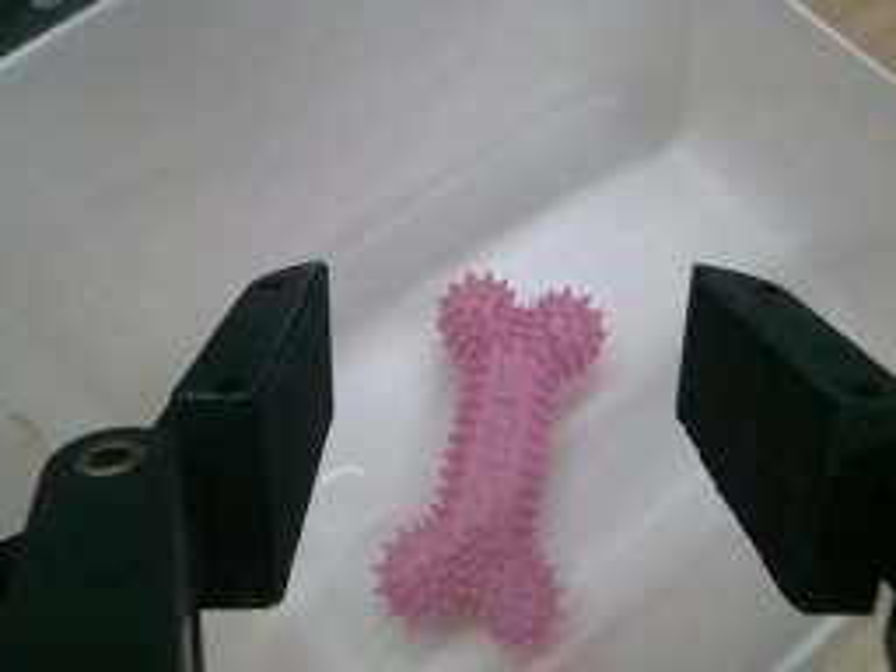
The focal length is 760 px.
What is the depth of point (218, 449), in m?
0.075
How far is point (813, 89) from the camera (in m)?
0.249
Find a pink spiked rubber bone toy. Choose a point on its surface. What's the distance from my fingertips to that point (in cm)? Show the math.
Where the fingertips would meet: at (499, 331), depth ≈ 11.4 cm
Pink spiked rubber bone toy: at (463, 554), depth ≈ 22.7 cm
Ahead = object depth - fingertip depth = 22.7 - 11.4 = 11.3 cm
Right of the fingertips ≈ -0.1 cm
Down from the fingertips ≈ 7.4 cm
Total distance = √(ahead² + right² + down²) = √(11.3² + (-0.1)² + 7.4²) = 13.5 cm
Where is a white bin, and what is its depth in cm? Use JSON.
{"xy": [477, 71], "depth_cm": 27.5}
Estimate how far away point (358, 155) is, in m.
0.268
